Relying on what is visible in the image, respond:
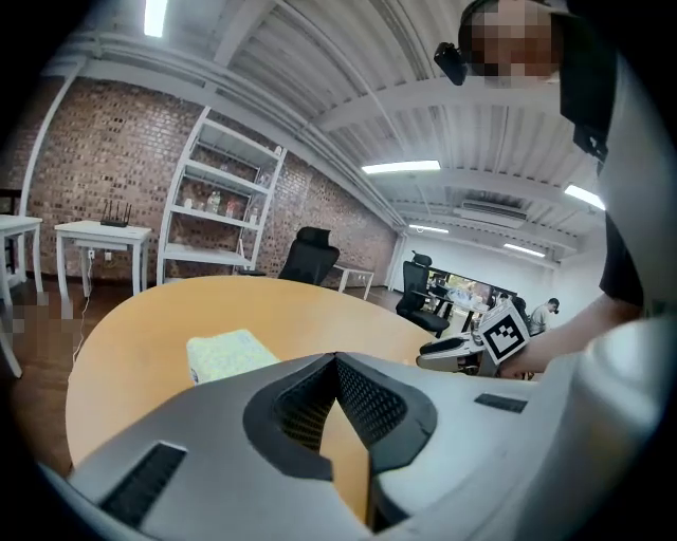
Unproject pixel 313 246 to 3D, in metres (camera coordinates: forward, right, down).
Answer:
(1.325, -0.196, -0.187)

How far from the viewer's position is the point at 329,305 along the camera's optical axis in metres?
0.70

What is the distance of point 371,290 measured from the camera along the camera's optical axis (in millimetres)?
4845

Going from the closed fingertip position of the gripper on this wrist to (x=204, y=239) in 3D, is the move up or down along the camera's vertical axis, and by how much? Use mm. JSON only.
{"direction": "up", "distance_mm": 431}

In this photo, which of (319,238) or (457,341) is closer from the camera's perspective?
(457,341)

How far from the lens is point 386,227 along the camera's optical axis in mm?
5185

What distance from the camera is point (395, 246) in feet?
18.76

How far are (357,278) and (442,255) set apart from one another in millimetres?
2897

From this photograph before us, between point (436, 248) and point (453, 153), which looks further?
point (436, 248)

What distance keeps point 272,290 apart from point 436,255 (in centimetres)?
537.8

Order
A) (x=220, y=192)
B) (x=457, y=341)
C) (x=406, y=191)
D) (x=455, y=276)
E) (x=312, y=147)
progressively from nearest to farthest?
(x=457, y=341) < (x=220, y=192) < (x=312, y=147) < (x=406, y=191) < (x=455, y=276)

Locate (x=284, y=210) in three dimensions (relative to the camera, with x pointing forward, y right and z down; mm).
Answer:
(2427, -850, -937)

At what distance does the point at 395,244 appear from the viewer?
5769mm

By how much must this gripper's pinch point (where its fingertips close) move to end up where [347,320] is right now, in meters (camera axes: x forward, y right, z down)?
(0.492, 0.032, 0.147)

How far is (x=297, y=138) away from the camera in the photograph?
6.933 ft

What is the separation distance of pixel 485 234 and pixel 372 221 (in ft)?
11.31

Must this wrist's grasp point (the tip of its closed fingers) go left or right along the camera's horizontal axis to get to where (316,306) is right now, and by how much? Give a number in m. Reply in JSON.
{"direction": "left", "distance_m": 0.092}

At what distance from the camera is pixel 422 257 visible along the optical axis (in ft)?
5.86

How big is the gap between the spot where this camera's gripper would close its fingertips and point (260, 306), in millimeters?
482

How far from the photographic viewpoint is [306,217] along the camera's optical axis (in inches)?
109.65

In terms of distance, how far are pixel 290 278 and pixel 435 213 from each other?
4077 mm

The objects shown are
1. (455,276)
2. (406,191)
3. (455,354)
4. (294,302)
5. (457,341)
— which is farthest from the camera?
(455,276)

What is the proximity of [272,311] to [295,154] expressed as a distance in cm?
267.0

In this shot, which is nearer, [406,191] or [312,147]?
[312,147]

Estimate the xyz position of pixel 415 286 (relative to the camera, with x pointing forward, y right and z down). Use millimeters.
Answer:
(1784, 924, 213)

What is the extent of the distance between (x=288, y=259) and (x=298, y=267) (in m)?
0.16

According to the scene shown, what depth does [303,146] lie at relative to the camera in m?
2.23
